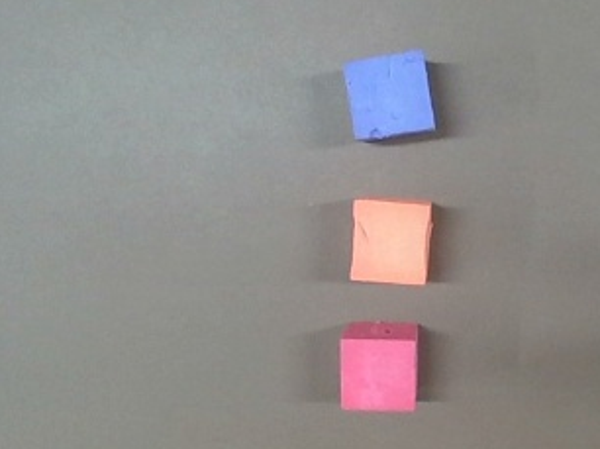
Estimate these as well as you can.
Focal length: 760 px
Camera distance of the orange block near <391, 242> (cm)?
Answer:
59.4 cm.
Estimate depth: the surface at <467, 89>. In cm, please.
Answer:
62.4 cm.
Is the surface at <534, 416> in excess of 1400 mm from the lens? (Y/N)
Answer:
N.
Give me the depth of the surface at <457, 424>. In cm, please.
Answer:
64.8 cm.
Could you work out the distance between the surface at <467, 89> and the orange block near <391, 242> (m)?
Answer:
0.146 m.
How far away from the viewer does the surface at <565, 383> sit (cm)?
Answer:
62.8 cm.
